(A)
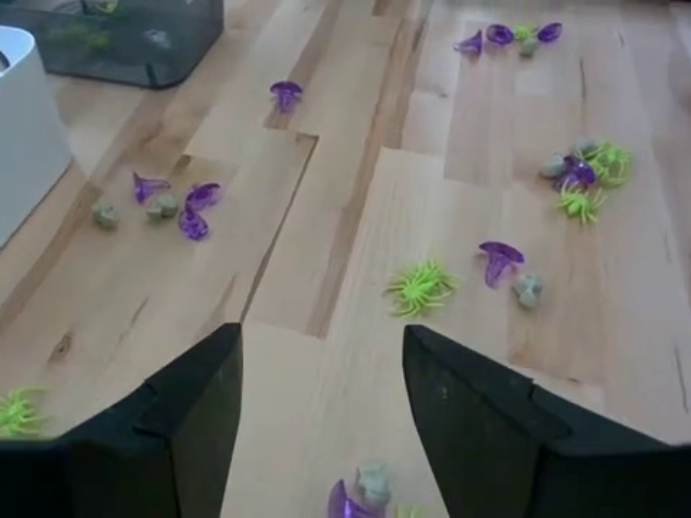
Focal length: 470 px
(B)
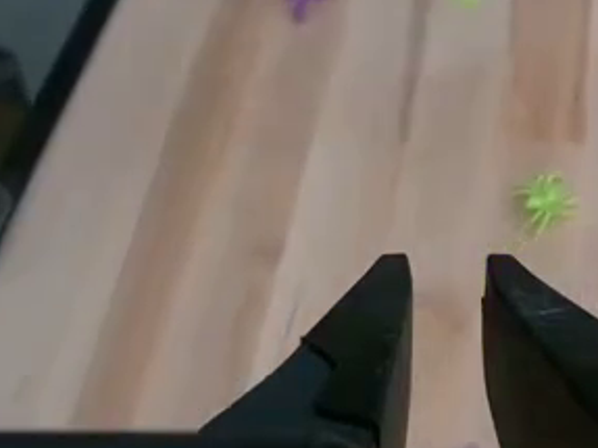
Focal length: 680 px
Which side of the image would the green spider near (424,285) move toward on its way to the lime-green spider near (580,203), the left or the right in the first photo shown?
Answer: right
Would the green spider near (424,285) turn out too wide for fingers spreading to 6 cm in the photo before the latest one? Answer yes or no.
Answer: no
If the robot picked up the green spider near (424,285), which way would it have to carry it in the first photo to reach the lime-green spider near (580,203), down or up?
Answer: up
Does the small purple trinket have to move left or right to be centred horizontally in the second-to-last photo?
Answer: left
